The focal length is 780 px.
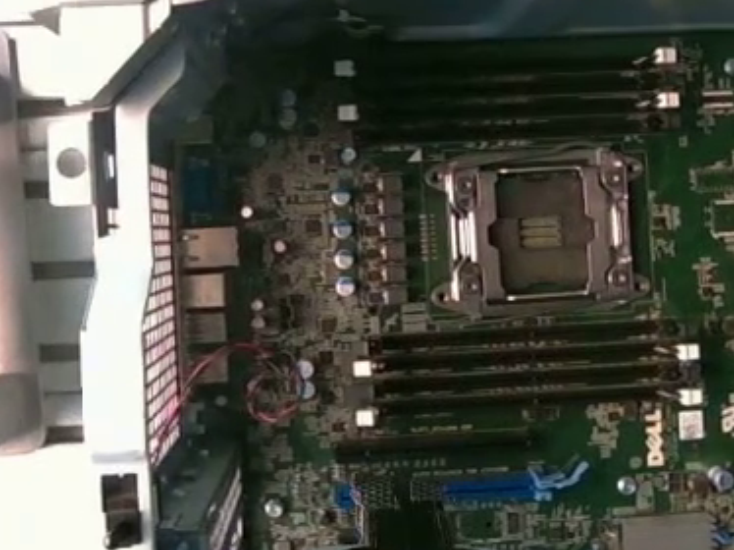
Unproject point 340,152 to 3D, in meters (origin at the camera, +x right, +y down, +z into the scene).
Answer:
(-0.012, -0.058, 0.358)

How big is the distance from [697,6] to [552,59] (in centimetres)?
6.7

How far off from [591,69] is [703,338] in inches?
5.45

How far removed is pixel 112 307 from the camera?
216 mm

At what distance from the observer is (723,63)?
364mm

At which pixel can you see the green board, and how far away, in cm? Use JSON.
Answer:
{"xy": [326, 238], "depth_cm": 36.1}

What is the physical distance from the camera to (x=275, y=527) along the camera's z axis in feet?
1.210

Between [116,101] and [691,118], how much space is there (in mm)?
270

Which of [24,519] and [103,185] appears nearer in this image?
[103,185]

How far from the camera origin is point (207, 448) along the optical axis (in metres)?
0.342

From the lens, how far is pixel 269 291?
1.185ft

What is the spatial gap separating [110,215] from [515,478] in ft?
0.752

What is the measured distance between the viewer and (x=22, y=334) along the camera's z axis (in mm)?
374

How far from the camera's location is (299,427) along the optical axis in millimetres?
366

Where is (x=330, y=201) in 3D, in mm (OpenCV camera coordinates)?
(-17, -35, 360)

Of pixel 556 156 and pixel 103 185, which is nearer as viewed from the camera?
pixel 103 185

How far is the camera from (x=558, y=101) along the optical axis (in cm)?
35.9
